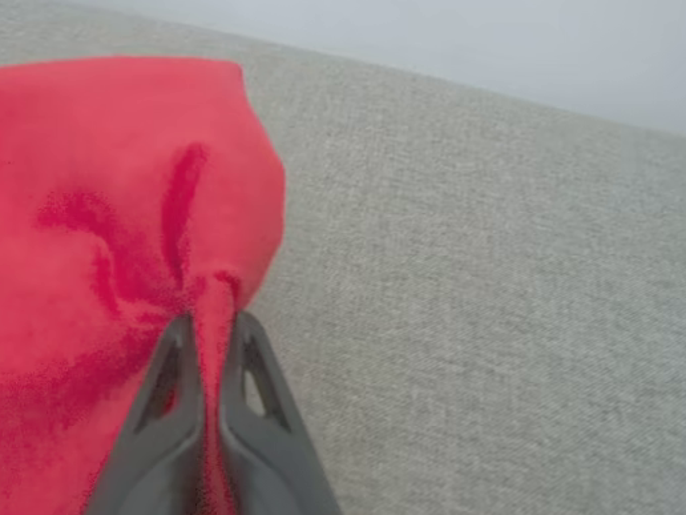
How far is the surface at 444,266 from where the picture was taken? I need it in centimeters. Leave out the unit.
20.3
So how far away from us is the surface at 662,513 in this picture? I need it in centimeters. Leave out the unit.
15.9
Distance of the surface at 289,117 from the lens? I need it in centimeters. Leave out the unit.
25.0
